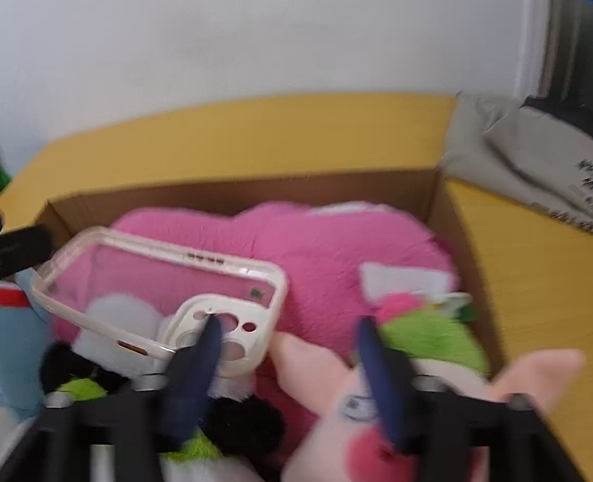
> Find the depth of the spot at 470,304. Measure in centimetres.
18.0
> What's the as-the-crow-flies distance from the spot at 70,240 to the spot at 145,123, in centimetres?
41.5
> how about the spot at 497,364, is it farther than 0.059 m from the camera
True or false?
True
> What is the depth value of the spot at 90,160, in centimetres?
55.4
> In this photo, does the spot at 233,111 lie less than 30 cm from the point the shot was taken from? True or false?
False
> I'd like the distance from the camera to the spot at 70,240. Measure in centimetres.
33.9
